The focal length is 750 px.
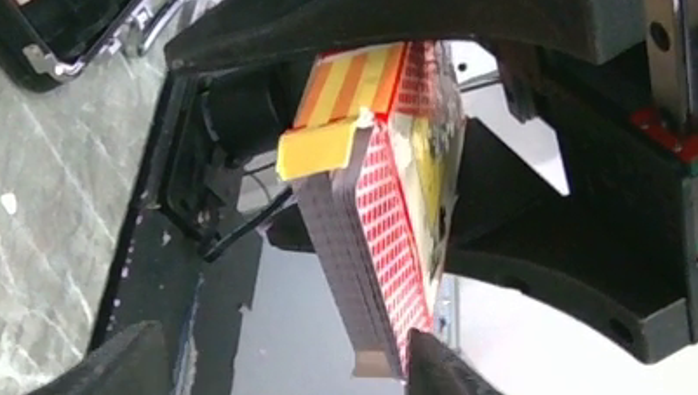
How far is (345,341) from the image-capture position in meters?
0.67

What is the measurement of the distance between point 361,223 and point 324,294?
52.1cm

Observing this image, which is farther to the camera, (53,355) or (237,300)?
(237,300)

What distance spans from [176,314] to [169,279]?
2.2 cm

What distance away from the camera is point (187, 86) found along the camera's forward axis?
53.6 cm

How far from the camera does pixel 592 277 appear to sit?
0.19 meters

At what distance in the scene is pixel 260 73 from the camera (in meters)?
0.52

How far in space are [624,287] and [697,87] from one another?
0.177 ft

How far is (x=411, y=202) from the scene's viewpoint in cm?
16.2

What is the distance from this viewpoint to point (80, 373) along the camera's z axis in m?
0.11

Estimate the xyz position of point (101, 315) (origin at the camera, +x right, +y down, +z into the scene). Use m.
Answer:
(-0.139, 0.066, 0.410)

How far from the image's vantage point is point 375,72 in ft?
0.52

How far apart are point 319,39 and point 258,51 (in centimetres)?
1.7

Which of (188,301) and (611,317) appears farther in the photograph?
(188,301)

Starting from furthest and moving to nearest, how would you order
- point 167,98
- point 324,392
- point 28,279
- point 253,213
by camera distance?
point 324,392 → point 253,213 → point 167,98 → point 28,279

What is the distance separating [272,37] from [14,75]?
0.868 ft

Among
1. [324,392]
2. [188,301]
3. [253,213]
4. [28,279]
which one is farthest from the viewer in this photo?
[324,392]

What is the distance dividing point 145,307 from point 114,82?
0.14m

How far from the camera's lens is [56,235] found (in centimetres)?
39.2

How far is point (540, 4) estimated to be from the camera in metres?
0.13

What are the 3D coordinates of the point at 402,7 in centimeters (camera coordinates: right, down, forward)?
(1.1, -3.8, 15.7)

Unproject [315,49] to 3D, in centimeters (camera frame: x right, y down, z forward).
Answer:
(-0.8, -3.3, 17.2)
